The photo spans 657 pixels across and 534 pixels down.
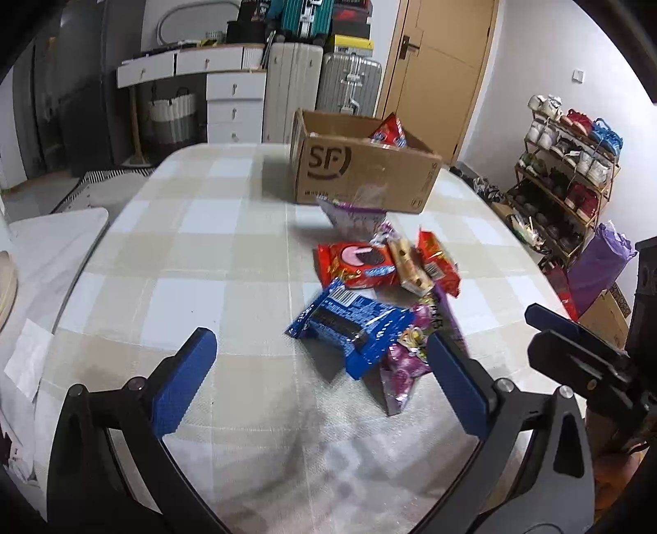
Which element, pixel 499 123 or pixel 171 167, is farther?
pixel 499 123

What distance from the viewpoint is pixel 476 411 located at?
0.059 meters

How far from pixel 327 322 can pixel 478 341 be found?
0.628 feet

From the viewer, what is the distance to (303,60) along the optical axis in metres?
1.283

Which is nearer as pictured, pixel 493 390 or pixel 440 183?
pixel 493 390

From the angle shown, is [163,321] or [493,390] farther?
[163,321]

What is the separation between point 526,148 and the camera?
145.9 cm

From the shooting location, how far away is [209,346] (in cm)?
9.8

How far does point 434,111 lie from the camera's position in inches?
88.75

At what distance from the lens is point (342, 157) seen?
332 millimetres

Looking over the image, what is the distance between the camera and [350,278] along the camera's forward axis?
26.1 cm

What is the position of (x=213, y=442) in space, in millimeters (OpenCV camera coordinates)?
(-82, 140, 140)

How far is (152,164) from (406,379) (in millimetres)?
2236

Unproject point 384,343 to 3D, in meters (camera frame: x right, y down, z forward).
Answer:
(0.047, 0.065, 0.179)

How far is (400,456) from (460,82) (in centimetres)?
312.8

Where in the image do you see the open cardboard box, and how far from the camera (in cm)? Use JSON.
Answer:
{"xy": [361, 172], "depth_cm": 35.1}

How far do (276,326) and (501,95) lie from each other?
312.7cm

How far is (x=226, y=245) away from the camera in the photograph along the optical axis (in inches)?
11.76
